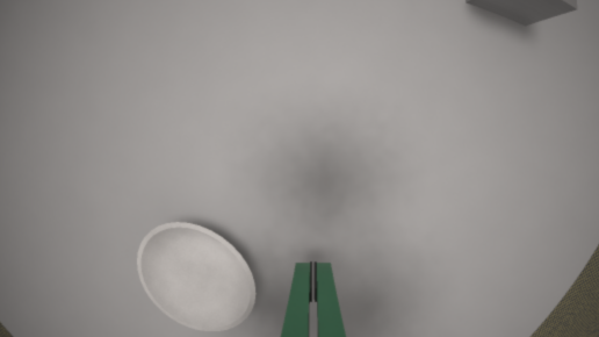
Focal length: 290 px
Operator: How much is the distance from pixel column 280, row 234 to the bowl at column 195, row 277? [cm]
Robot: Around 6.3 centimeters, point to point.
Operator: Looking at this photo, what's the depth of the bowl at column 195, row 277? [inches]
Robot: I'd estimate 6.5 inches.
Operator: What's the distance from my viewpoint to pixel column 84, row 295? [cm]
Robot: Around 18.1 centimeters.
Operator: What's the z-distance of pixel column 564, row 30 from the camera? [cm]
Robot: Maybe 12.5 centimeters.
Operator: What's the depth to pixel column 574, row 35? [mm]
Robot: Maybe 124 millimeters.
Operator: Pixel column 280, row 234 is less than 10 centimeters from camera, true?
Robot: no
